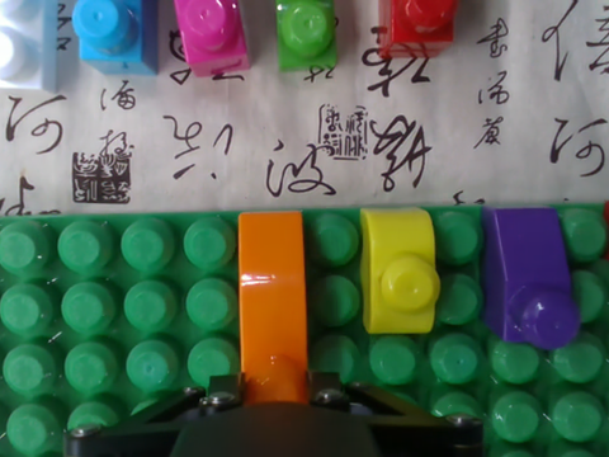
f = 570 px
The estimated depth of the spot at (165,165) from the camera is 0.322 m.
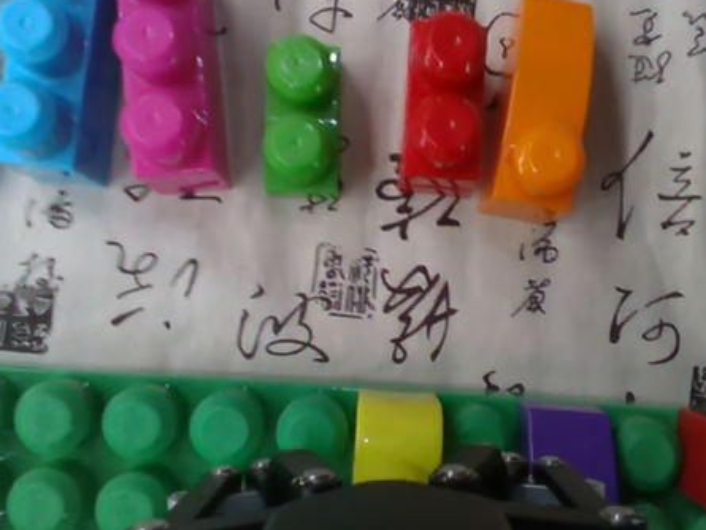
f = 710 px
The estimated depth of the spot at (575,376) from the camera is 0.308 m.
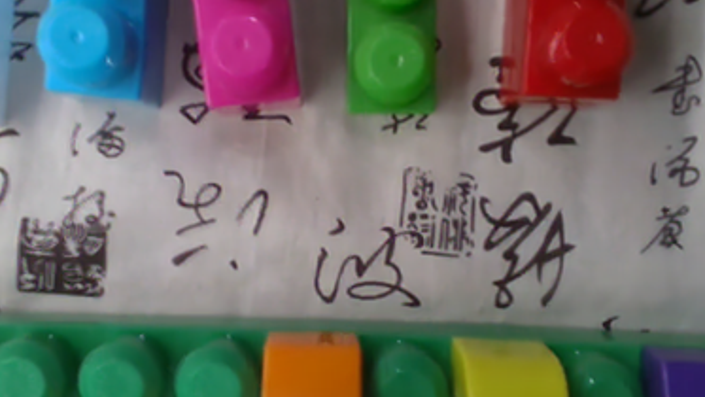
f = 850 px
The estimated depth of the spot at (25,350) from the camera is 0.272 m.
